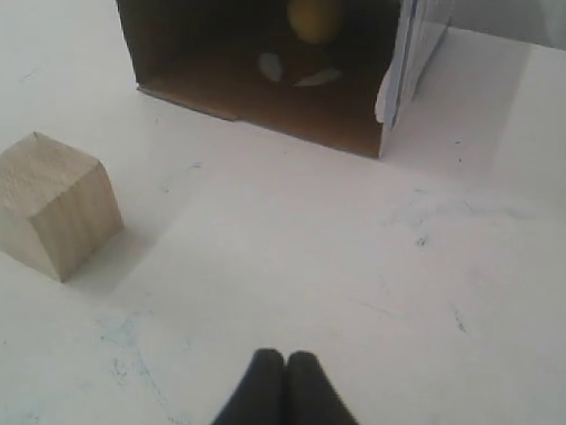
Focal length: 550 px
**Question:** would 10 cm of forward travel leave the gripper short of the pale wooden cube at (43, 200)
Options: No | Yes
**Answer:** Yes

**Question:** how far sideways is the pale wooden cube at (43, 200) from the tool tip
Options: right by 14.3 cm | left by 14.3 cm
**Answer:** left by 14.3 cm

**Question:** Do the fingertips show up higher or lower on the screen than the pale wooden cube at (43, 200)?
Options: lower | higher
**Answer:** lower

